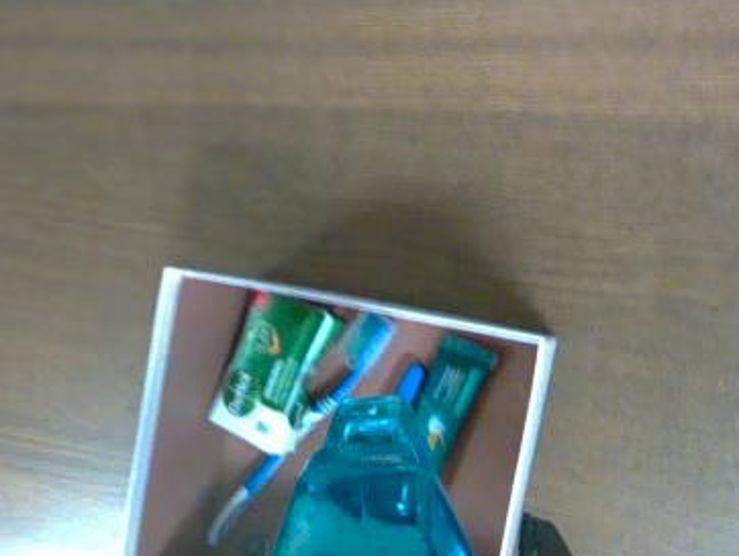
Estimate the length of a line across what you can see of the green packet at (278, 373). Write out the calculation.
Physical span ≈ 4.8 cm
Opposite edges: (233, 356), (306, 385)
Apparent span = √((306 − 233)² + (385 − 356)²) = 79 px
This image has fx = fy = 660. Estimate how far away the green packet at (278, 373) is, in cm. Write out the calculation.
Depth = focal length × physical span / apparent span = 660 × 4.8 / 79 = 40.1 cm
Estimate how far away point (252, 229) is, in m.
0.428
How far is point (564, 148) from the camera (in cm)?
36.3
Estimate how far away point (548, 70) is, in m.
0.367
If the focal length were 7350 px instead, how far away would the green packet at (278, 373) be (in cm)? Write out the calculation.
Depth = focal length × physical span / apparent span = 7350 × 4.8 / 79 = 446.6 cm
